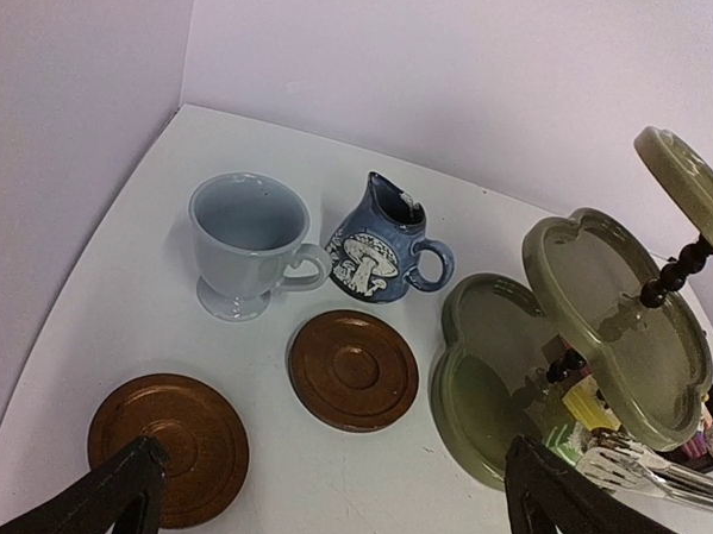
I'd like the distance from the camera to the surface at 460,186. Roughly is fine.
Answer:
About 61 centimetres
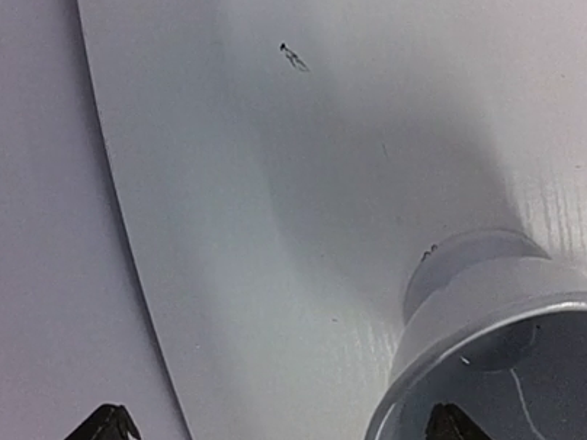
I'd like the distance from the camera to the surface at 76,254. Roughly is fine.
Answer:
About 19 centimetres
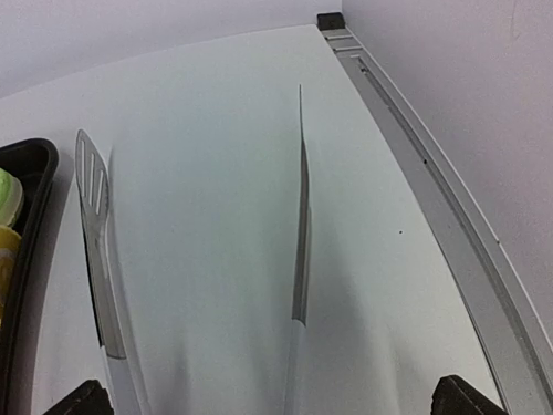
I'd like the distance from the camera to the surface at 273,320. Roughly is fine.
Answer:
About 17 centimetres
